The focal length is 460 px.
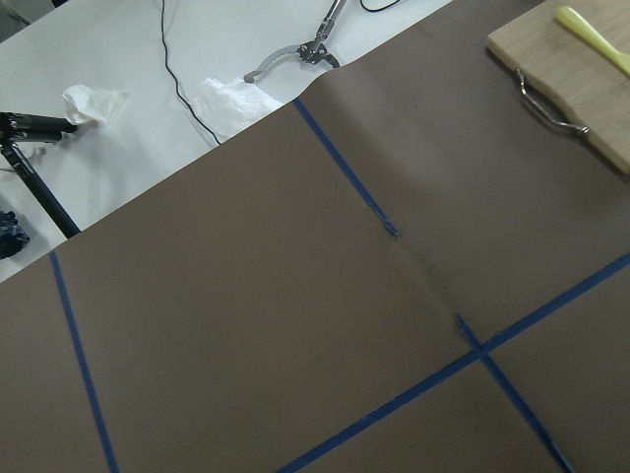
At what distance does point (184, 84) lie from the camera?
2.752ft

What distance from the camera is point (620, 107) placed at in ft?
1.626

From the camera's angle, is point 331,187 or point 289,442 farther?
point 331,187

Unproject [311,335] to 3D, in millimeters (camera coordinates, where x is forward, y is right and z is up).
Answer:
(500, -4, -105)

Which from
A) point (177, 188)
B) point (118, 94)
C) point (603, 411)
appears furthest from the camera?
point (118, 94)

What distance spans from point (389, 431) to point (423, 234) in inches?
8.25

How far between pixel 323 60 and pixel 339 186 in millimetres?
330

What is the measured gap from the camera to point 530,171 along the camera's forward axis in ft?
1.671

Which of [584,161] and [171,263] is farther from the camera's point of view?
[171,263]

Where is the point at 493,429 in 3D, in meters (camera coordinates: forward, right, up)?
(0.424, 0.165, -0.176)

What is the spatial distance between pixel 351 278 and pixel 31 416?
418mm

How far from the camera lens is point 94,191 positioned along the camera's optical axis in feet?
2.601

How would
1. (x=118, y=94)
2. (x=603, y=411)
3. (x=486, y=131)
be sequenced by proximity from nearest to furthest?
(x=603, y=411)
(x=486, y=131)
(x=118, y=94)

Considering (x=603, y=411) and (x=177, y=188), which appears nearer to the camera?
(x=603, y=411)

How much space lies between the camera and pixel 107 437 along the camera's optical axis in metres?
0.513

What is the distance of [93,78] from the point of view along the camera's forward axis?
90.6 centimetres

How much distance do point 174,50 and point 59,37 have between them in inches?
12.22

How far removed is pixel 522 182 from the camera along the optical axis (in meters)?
0.507

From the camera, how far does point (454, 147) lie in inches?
21.43

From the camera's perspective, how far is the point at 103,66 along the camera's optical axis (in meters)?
0.912

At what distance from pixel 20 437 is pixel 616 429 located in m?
0.635

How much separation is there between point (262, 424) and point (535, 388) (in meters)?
0.271

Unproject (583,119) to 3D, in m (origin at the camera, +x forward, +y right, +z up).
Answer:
(0.502, 0.294, 0.131)
